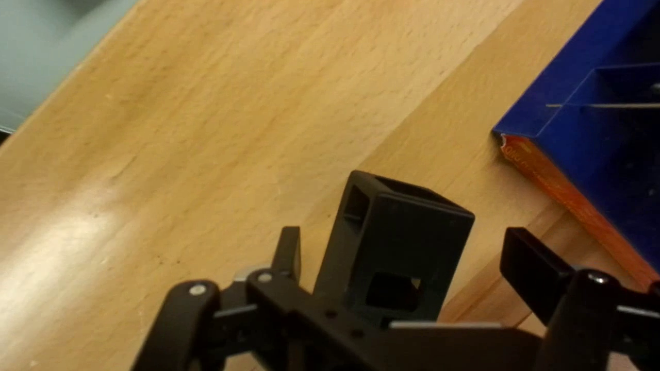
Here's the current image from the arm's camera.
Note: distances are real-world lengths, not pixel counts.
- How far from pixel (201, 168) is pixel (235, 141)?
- around 2 cm
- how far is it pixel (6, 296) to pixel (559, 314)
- around 21 cm
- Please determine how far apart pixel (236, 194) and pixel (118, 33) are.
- around 8 cm
